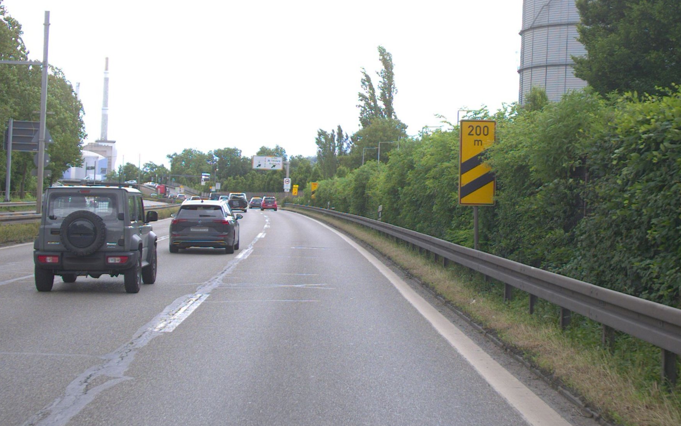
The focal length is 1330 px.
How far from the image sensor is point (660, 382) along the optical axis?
32.2 ft

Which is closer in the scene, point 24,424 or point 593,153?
point 24,424

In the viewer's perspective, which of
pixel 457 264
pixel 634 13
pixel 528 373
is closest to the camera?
pixel 528 373

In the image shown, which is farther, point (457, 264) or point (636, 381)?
point (457, 264)

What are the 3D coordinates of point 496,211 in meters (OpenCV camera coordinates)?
(2.79, -0.03, 23.75)

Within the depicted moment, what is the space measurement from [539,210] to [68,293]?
739 centimetres

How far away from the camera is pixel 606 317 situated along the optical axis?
1164cm

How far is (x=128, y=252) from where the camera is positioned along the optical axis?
1992 centimetres

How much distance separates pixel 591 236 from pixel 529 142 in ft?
15.2

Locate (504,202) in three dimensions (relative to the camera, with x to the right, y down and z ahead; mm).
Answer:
(2876, -175, 23364)

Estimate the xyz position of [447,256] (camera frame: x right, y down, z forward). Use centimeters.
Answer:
(223, 90, 2772)

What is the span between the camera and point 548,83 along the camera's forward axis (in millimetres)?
56097

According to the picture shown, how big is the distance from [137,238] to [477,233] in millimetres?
7644

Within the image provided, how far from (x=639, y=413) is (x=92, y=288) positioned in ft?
45.8

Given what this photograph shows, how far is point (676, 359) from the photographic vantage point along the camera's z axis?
385 inches

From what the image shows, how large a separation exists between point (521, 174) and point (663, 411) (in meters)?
11.9

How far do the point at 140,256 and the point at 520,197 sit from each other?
6176 millimetres

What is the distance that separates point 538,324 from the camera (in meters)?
14.8

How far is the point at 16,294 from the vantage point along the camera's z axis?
20103 mm

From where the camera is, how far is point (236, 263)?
3032cm

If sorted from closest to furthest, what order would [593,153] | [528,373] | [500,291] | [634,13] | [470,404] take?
[470,404]
[528,373]
[593,153]
[500,291]
[634,13]

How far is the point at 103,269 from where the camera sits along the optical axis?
19.9 m
